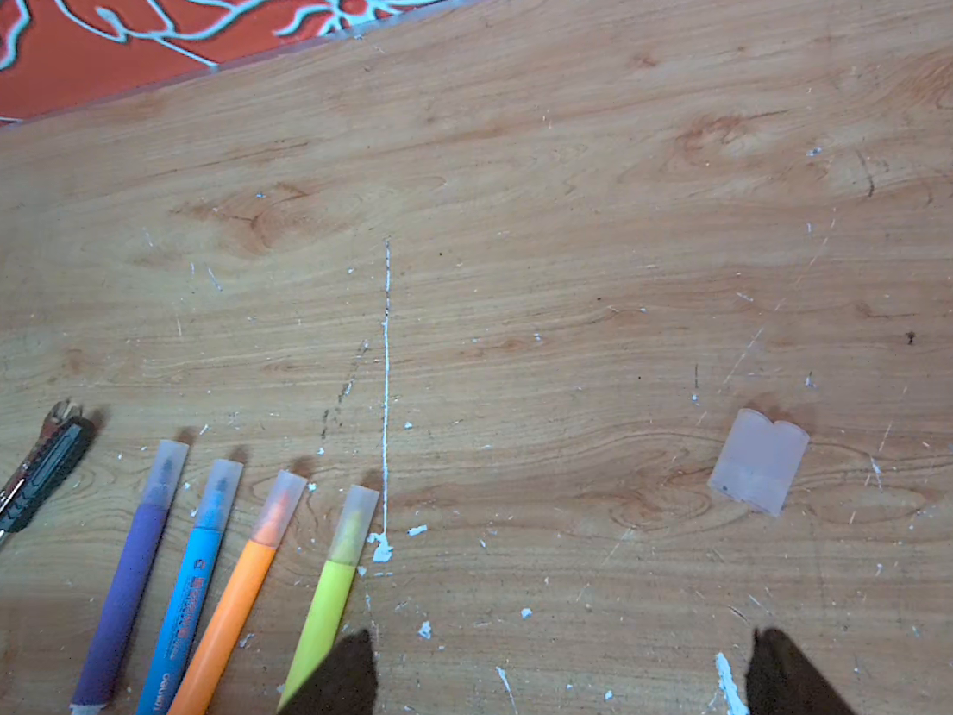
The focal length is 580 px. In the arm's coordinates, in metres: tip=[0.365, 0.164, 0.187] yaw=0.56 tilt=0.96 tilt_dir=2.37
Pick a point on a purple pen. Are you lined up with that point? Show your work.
Purple pen: at (125, 591)
Where the gripper would land, going straight down: (687, 641)
Error right in the picture: about -0.300 m
Error up in the picture: about 0.025 m
Picture right, in the arm's axes = (cos(yaw), sin(yaw)) = (cos(0.56), sin(0.56)) = (0.847, 0.531)
Picture up, in the arm's axes = (-sin(yaw), cos(yaw)) = (-0.531, 0.847)
Move = error right * picture right + error up * picture up = -0.300 * (0.847, 0.531) + 0.025 * (-0.531, 0.847) = (-0.267, -0.138) m
New position = tip + move = (0.365, 0.164) + (-0.267, -0.138) = (0.098, 0.026) m
Distance to move = sqrt((-0.267)^2 + (-0.138)^2) = 0.301 m
Lined up (within 0.02 m)? 0.301 >= 0.02, so no
